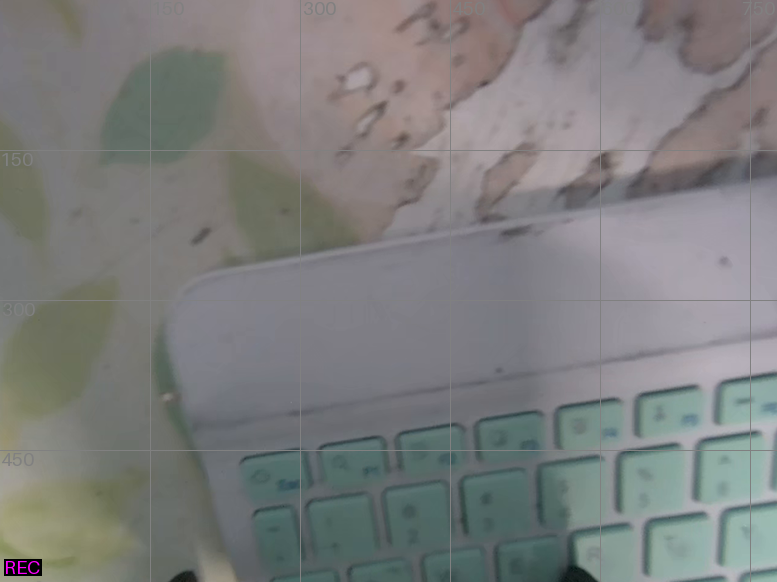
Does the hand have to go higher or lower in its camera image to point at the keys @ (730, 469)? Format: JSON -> {"estimate": "up"}
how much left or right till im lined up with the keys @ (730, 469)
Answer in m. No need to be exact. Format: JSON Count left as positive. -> {"left_m": -0.08}
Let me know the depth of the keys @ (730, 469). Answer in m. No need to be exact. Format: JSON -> {"estimate_m": 0.09}
